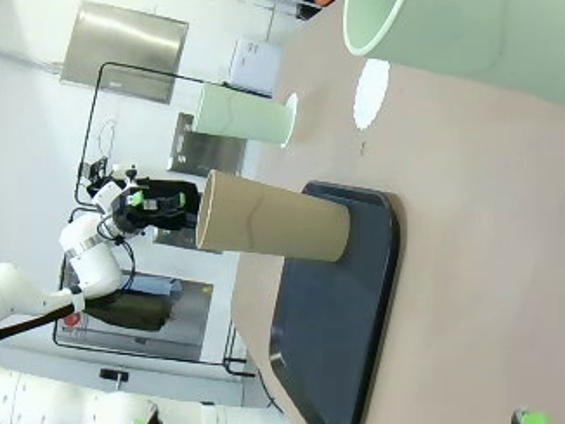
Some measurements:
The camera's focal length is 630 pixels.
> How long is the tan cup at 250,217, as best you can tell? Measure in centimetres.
16.2 cm
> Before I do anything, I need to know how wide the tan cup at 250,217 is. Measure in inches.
2.8 in
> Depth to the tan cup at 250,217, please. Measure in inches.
25.2 in
